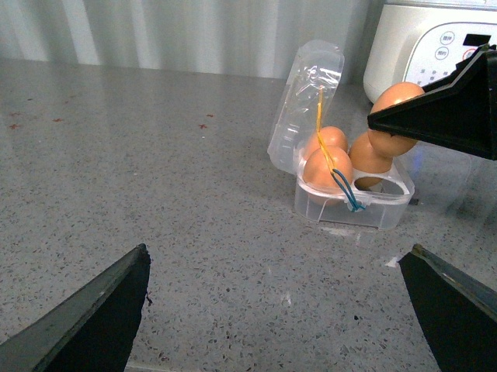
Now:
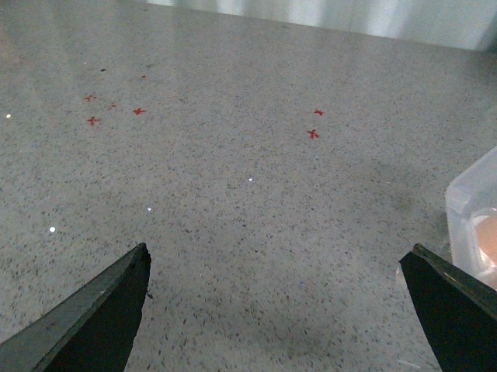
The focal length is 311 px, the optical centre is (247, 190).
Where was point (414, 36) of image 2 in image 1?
hidden
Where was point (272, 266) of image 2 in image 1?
[154, 192]
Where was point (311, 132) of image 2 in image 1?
[201, 125]
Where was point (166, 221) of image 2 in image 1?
[69, 175]
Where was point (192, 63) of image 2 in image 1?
[110, 94]
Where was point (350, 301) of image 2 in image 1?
[212, 205]
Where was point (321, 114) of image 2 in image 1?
[212, 116]
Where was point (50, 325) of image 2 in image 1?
on the gripper
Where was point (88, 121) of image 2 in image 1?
[9, 127]
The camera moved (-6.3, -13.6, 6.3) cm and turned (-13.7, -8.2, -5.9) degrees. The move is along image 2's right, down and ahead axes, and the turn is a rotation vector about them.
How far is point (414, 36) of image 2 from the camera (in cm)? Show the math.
Match in image 1: hidden, so can't triangulate
Depth by eye ~ 56.8 cm
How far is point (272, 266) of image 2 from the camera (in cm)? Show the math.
Match in image 1: (154, 192)
Lens distortion: small
With the camera's turn undone = (154, 192) rotated by (13.7, 8.2, 5.9) degrees = (203, 110)
Disparity in y = 110 - 266 = -156 px
Pixels from centre = 110 - 190 = -80 px
Depth = (focal length * move down - pixels from centre * move ahead) / disparity = (311 * (-13.6) - (-80) * 6.3) / (-156) = (-4229.6 - (-504)) / (-156) = -3725.6 / (-156) = 23.9 cm
